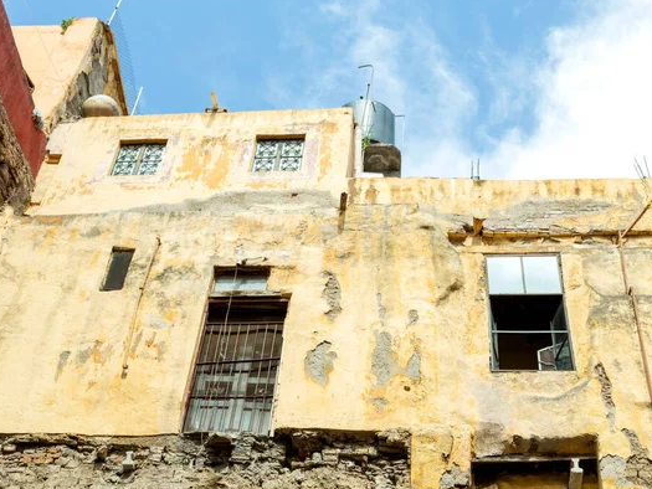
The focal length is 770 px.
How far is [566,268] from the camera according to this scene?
10009 millimetres

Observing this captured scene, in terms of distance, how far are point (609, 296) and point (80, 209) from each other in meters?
7.64

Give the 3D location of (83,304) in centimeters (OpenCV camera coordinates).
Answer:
(-320, 80, 1019)

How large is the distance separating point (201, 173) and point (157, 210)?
3.08 ft

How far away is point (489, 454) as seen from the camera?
28.0 feet

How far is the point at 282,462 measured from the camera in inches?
332

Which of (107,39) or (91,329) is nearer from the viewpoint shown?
(91,329)

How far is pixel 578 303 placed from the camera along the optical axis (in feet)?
31.7

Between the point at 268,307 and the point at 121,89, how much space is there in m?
9.80

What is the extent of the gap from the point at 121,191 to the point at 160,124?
1505mm

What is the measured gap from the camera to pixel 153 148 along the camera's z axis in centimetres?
1239

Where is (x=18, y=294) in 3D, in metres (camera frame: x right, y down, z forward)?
(-4.16, 0.68, 10.40)

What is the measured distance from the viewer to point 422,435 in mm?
8417

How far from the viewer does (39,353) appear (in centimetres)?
973

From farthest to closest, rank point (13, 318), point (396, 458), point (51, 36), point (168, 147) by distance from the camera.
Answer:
point (51, 36) > point (168, 147) > point (13, 318) > point (396, 458)

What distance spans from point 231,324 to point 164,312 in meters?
0.87

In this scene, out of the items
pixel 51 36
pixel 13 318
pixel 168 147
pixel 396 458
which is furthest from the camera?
pixel 51 36

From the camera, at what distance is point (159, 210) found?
11.3 meters

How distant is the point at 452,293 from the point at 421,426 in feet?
6.63

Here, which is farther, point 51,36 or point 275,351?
point 51,36

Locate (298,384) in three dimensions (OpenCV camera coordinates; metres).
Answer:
(-0.32, 1.64, 9.03)

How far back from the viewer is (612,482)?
8.15 metres
